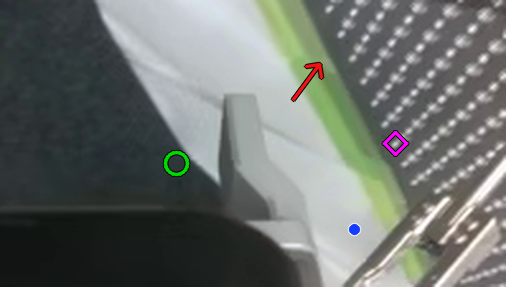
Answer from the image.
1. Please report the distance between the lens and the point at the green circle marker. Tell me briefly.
Maybe 97.1 cm.
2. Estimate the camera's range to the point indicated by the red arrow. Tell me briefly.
Roughly 54.4 cm from the viewpoint.
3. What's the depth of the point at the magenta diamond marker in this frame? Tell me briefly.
55.3 cm from the camera.
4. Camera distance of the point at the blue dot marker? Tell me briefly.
Close to 74.2 cm.
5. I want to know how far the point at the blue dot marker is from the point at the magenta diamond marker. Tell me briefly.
20.6 cm or so.
